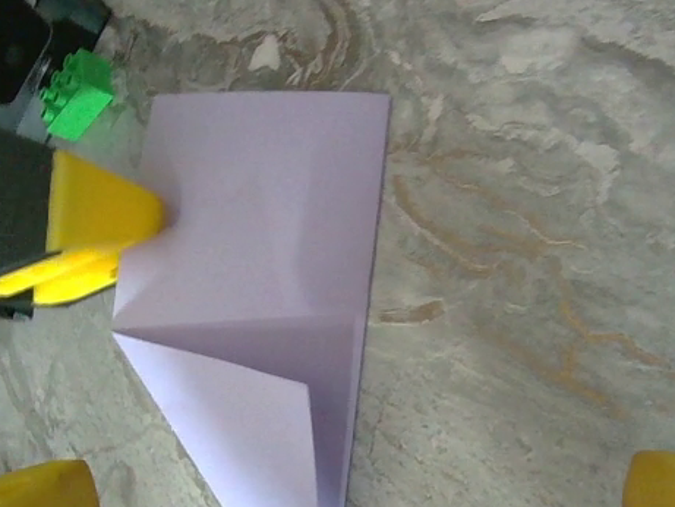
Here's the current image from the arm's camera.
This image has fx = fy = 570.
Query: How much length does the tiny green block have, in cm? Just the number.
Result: 5.6
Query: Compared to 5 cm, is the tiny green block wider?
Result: No.
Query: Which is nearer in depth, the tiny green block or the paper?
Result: paper
